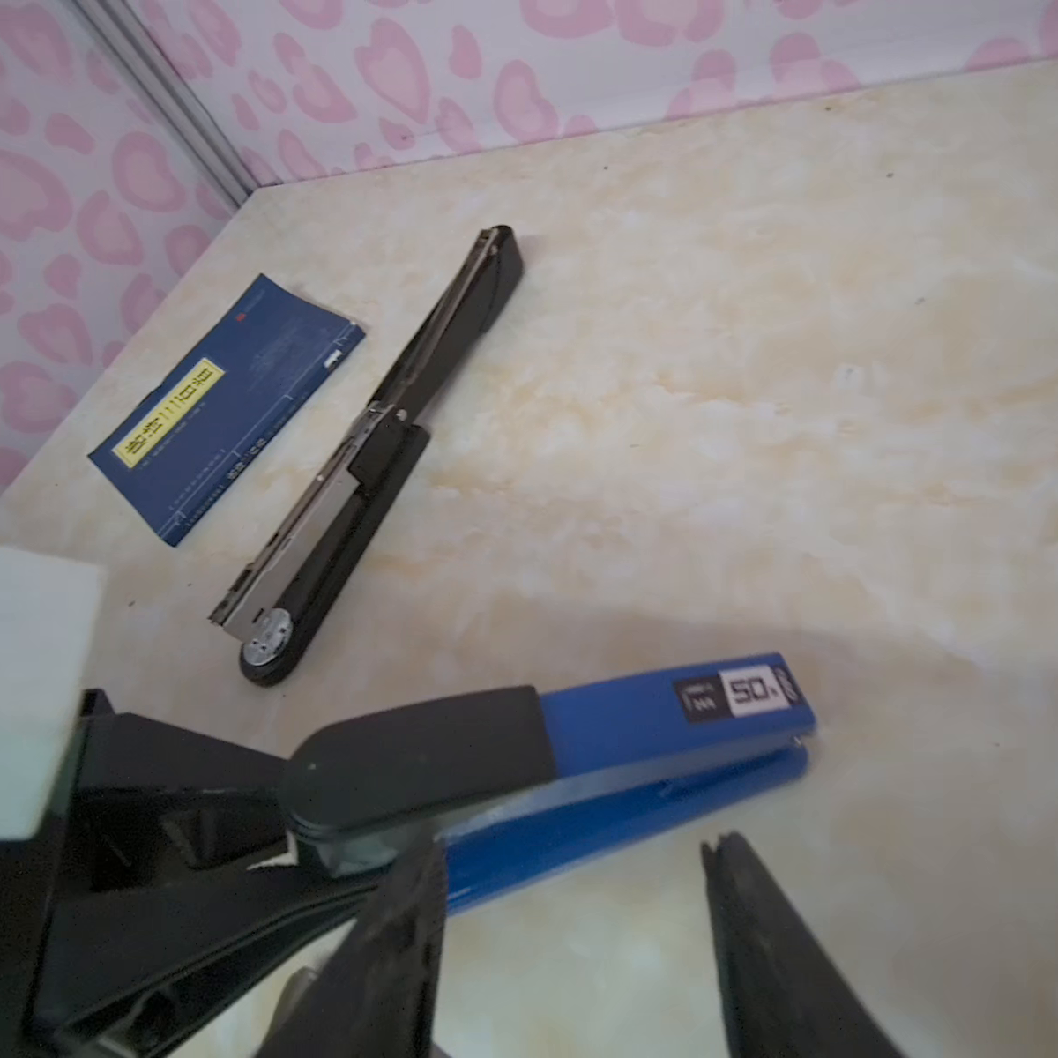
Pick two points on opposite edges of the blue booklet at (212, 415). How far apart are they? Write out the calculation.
Actual size ≈ 18.2 cm
Edges: (130, 502), (316, 306)
Size in the image = √((316 - 130)² + (502 - 306)²) = 270 px
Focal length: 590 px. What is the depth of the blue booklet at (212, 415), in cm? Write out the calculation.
Distance from the camera = focal length · actual size / size in the image = 590 · 18.2 / 270 = 39.8 cm
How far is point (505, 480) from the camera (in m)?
0.308
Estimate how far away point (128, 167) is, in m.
0.622
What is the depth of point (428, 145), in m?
0.561
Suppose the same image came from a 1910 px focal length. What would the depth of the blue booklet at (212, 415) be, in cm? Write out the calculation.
Distance from the camera = focal length · actual size / size in the image = 1910 · 18.2 / 270 = 128.7 cm
